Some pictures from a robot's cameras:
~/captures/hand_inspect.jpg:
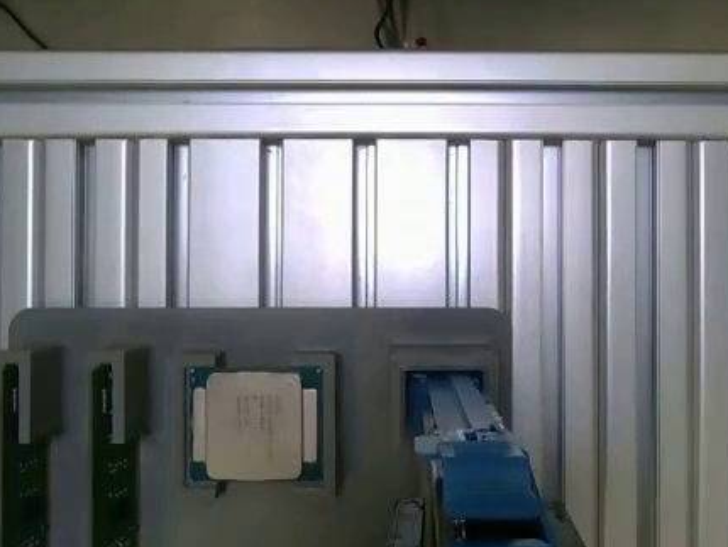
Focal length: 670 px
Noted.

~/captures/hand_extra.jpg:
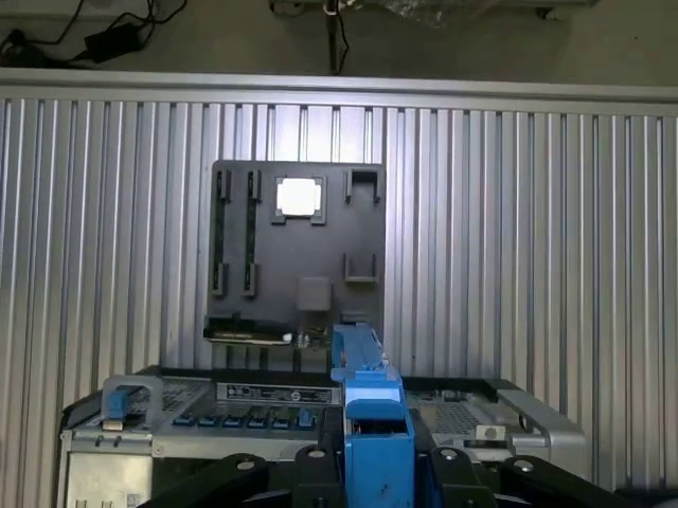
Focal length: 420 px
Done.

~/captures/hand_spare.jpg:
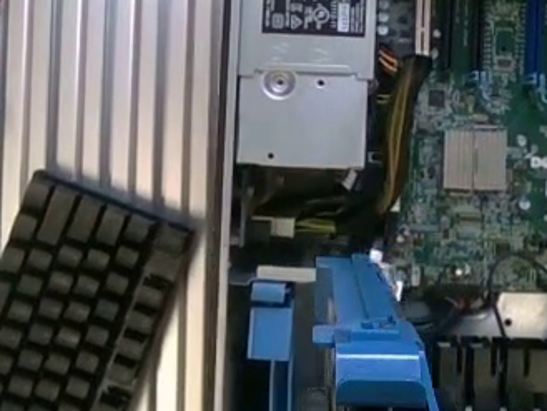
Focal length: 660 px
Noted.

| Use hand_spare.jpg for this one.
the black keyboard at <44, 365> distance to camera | 47.7 centimeters |
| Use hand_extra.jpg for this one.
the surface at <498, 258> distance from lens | 49.9 centimeters |
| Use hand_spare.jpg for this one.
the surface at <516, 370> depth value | 39.0 centimeters |
